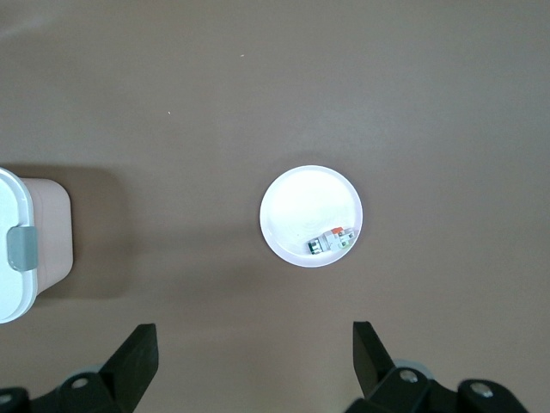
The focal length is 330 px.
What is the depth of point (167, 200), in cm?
62.5
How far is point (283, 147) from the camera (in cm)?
60.7
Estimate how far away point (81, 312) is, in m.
0.654
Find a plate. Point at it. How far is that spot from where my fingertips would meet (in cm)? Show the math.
Where the fingertips would meet: at (255, 329), depth: about 16.4 cm
Plate: at (310, 201), depth: about 61.0 cm
Forward = object depth - fingertip depth = 61.0 - 16.4 = 44.6 cm
Right of the fingertips: about 7.2 cm
Down from the fingertips: about -7.1 cm
Distance = sqrt(forward^2 + right^2 + down^2) = sqrt(44.6^2 + 7.2^2 + (-7.1)^2) = 45.7 cm
